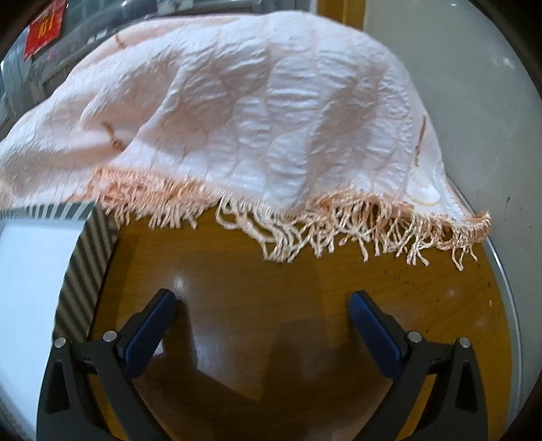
Is it more than 0.06 m from the camera to the spot at pixel (252,325)? Answer yes or no.
yes
distance from camera to the spot at pixel (368,195)?
0.136 m
Is the gap between the camera and the spot at pixel (174,350) smaller than 0.04 m? Answer yes or no.
no
Estimate the camera's range to the spot at pixel (396,241).
0.134 m
Please tell me the depth of the spot at pixel (378,389) as seen from the camera.
0.083 m
Guess how far the spot at pixel (210,360) is from the lens.
0.096 m
